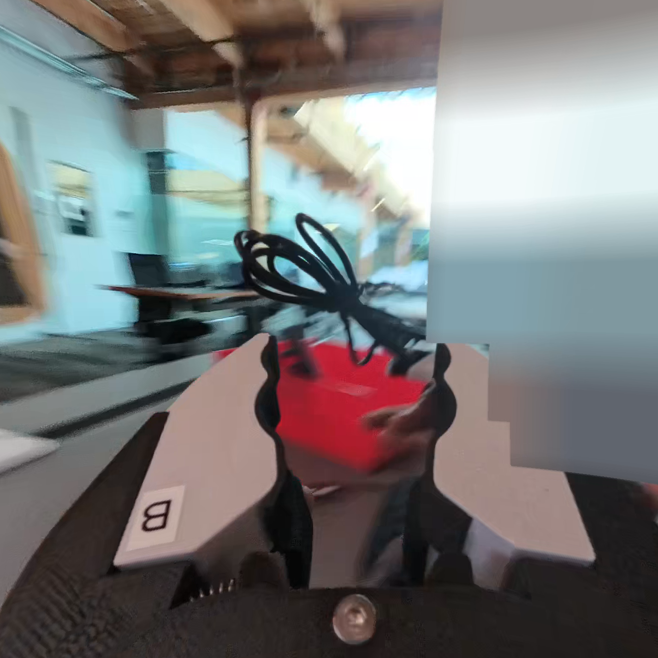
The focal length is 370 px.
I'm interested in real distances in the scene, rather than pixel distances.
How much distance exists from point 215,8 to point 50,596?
531.4 cm

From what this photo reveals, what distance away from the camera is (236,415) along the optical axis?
0.089 metres

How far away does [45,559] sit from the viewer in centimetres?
6.1

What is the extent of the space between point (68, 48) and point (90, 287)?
2.590 metres

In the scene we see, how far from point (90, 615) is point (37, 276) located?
568 mm

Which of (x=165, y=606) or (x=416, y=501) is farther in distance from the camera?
(x=416, y=501)

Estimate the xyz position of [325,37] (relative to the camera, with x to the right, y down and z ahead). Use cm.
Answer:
(0.6, -279.1, 393.9)

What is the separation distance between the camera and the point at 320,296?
29.1 cm

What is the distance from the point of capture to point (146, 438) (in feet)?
0.279

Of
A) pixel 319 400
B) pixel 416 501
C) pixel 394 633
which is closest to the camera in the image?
pixel 394 633

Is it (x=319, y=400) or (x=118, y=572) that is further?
(x=319, y=400)

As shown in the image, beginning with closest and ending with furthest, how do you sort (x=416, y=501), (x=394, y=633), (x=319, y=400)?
(x=394, y=633) < (x=416, y=501) < (x=319, y=400)

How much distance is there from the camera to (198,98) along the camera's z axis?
5.160 metres

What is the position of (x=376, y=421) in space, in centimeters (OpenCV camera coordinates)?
(5.2, 10.0, 37.8)

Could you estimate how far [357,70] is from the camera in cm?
431.5

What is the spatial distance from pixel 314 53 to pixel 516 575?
210.92 inches

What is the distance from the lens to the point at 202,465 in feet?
0.250

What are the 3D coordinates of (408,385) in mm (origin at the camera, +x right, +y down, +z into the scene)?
(126, 93, 561)

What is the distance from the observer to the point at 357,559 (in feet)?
0.925

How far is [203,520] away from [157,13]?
568.0cm

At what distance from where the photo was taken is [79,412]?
589mm

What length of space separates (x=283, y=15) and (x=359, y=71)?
896 mm
